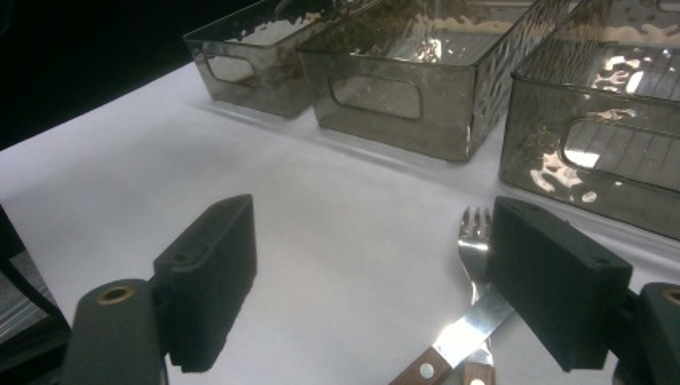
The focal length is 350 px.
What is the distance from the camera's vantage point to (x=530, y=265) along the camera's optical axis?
8.5cm

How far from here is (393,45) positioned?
16.57 inches

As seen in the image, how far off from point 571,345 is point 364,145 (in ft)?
0.80

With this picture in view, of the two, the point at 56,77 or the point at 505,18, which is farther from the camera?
the point at 56,77

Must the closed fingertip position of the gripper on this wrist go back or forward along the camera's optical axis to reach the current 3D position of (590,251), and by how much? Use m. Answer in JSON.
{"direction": "back", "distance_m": 0.041}

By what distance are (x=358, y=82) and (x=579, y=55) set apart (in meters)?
0.20

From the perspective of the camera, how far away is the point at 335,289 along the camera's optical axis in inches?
7.92

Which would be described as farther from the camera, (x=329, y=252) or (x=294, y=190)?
(x=294, y=190)

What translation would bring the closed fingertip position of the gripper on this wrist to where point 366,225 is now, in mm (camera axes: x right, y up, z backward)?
(9, -16, -122)

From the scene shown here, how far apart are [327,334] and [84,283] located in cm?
18.3

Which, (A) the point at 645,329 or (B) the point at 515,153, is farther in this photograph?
(B) the point at 515,153

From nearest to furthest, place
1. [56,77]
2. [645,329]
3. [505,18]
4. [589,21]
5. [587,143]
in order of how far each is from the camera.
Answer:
[645,329] < [587,143] < [589,21] < [505,18] < [56,77]

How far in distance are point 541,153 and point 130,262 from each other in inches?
11.05

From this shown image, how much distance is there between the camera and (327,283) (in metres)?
0.20

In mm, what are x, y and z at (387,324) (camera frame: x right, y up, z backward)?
(25, -69, -180)

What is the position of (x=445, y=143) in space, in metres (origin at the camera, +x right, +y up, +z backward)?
(0.076, 0.035, -0.252)

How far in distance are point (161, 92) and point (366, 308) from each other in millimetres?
442

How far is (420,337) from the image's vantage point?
0.564 ft

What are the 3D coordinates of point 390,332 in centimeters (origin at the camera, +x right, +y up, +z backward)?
(2.6, -7.1, -17.7)

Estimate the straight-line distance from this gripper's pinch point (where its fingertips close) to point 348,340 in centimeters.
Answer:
9.5

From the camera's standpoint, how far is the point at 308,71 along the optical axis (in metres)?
0.29

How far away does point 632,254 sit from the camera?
18.3 cm

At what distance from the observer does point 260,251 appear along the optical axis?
23.4 centimetres

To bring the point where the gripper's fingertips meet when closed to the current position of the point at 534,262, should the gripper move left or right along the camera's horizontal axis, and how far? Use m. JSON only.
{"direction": "right", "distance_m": 0.038}

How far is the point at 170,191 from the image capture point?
30.5cm

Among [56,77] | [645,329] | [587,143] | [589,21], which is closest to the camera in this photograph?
[645,329]

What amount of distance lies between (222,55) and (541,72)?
29.4 centimetres
